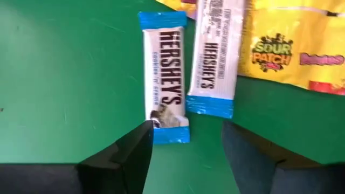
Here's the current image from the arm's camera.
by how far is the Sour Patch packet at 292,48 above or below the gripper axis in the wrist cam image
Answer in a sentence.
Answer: In the gripper's frame, the Sour Patch packet at 292,48 sits relative to its pointing line, up or down, at 4.7 cm up.
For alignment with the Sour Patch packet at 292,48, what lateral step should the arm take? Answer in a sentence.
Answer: To line the gripper up with the Sour Patch packet at 292,48, it needs to move 6.8 cm to the right.
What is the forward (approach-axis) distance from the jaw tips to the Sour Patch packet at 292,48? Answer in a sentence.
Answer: Projected onto the approach axis, the distance from the fingertips to the Sour Patch packet at 292,48 comes to 2.2 cm.
